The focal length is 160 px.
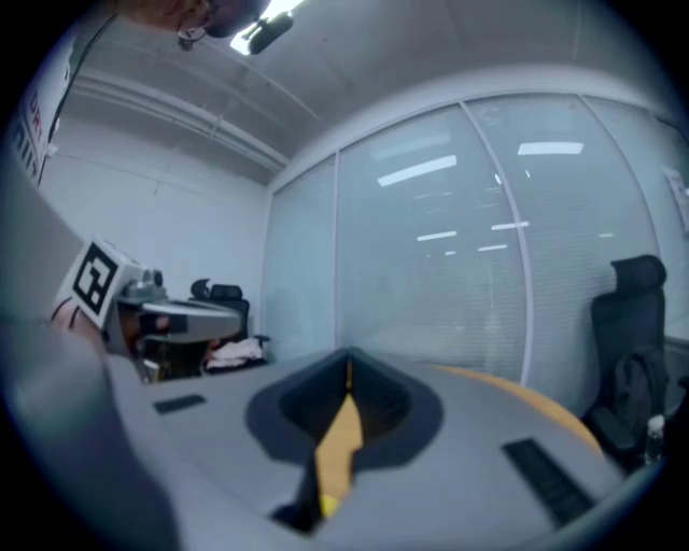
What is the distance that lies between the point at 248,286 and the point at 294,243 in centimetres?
86.2

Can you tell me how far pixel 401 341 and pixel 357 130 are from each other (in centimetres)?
165.3

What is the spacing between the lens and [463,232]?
0.673m

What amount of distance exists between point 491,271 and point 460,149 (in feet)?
2.343

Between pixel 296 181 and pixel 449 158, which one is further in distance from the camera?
pixel 296 181

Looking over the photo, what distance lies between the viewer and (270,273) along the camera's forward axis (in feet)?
5.399

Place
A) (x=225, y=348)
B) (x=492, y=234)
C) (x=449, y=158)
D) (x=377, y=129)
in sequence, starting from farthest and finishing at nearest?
(x=225, y=348) > (x=377, y=129) > (x=449, y=158) > (x=492, y=234)

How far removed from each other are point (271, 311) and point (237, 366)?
62.0 centimetres

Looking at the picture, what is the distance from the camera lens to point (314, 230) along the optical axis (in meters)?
1.298

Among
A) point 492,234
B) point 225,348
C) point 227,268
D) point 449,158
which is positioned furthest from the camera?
point 227,268

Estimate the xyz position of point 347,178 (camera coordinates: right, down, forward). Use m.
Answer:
(-0.003, -0.732, 1.165)

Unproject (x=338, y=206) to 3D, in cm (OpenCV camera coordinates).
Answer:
(-6.8, -49.7, 117.7)

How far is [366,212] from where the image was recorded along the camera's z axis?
1023 millimetres

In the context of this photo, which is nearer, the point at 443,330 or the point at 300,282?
the point at 443,330

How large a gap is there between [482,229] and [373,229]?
0.601 m

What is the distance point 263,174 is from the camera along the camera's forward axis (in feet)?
6.435

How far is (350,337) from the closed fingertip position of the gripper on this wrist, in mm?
946

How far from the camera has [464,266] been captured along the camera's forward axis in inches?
25.95

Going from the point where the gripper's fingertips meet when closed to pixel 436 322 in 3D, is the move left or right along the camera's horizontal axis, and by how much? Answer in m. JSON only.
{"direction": "right", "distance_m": 0.434}

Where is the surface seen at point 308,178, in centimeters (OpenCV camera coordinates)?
(-39.2, -94.0, 147.4)

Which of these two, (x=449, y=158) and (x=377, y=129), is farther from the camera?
(x=377, y=129)

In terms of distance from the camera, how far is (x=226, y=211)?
158.2cm

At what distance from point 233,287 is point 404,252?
174.1 cm

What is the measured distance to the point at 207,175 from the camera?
137.5 centimetres

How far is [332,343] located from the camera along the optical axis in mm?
1050

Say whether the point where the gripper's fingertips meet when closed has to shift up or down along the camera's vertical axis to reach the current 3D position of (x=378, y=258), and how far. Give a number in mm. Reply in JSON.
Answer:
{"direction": "up", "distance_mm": 128}

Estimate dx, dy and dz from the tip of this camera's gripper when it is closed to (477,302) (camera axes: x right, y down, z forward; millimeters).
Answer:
(587, 87, 499)
